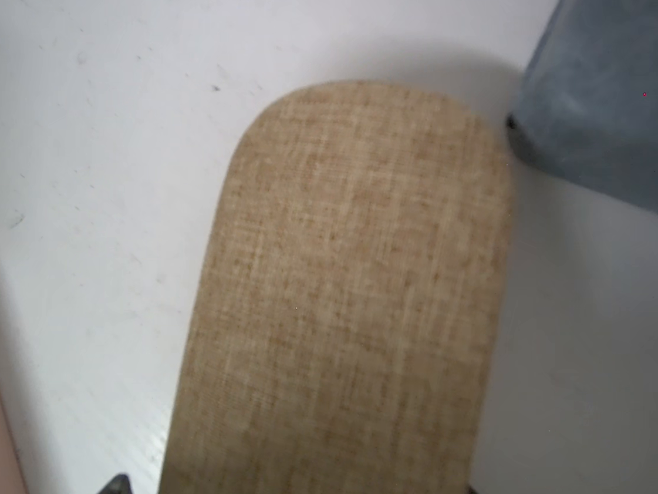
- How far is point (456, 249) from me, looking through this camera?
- 7.3 centimetres.
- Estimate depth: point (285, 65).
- 11.5 centimetres.
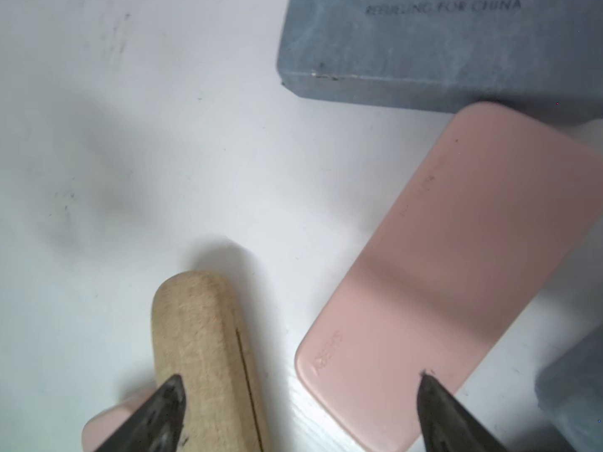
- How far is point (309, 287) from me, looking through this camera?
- 18.2 centimetres.
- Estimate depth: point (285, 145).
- 19.2 centimetres.
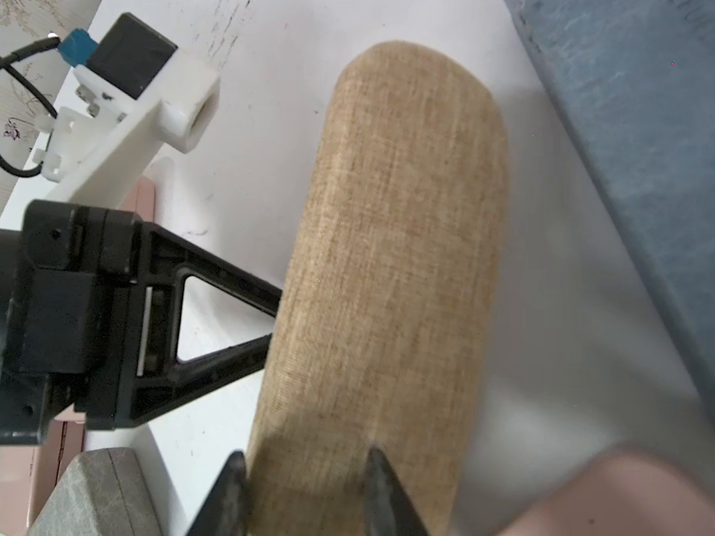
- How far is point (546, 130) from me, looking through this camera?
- 15.6 centimetres.
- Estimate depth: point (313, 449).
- 9.1 centimetres.
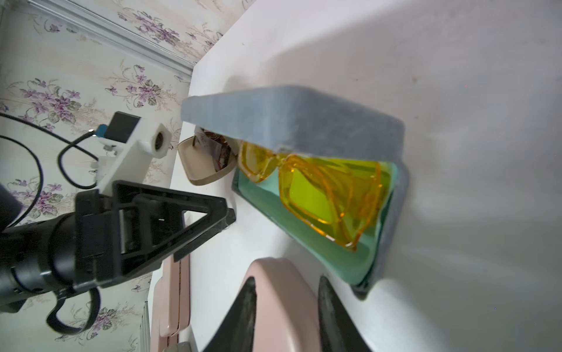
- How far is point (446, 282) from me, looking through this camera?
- 8.1 centimetres.
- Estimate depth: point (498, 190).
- 7.3 centimetres.
